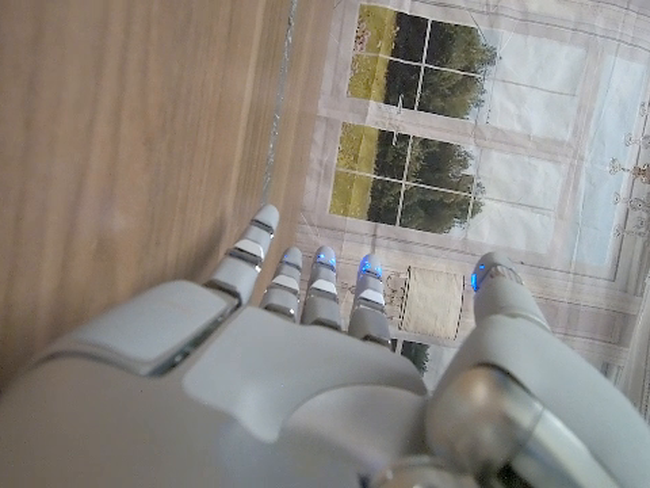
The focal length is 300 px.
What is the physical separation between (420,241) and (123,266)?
48.7 cm

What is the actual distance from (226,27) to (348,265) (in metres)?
0.416

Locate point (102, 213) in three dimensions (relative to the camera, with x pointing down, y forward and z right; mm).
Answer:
(-9, 104, -70)

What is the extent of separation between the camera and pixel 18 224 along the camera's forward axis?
0.079 m

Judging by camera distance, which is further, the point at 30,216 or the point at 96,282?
the point at 96,282

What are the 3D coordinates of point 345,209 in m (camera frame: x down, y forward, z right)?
(-0.057, 0.544, 0.041)

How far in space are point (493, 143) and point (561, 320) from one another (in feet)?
1.108

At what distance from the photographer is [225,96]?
0.581ft

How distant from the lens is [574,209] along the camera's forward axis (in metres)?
0.517

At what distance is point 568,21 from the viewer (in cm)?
50.4

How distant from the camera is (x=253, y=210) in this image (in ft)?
0.866

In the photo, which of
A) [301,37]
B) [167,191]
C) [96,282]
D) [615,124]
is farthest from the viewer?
[615,124]

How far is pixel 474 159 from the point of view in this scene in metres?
0.525

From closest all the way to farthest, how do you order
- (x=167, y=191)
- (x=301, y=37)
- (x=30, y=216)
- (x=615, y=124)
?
(x=30, y=216) < (x=167, y=191) < (x=301, y=37) < (x=615, y=124)

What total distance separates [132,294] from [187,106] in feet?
0.255

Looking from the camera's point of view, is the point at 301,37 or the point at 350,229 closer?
the point at 301,37

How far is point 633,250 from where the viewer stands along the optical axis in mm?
511

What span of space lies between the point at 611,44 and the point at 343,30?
48.2cm

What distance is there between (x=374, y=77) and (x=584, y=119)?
1.280 ft

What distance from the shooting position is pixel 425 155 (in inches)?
20.93

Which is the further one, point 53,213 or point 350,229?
point 350,229

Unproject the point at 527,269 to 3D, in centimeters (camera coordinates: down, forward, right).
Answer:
(4.4, 52.6, 38.1)

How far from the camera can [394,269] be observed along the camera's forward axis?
540mm
